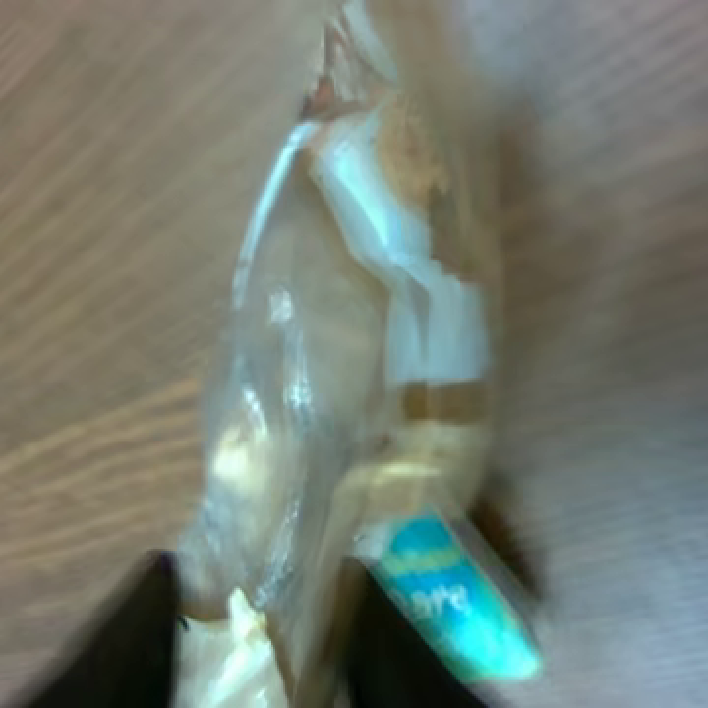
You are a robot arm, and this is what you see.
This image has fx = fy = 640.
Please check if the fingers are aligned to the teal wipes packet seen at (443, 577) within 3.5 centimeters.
nope

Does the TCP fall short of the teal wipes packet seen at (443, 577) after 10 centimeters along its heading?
nope

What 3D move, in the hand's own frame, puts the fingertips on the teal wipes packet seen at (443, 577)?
5.1 centimeters to the right, 6.6 centimeters down, 7.0 centimeters forward

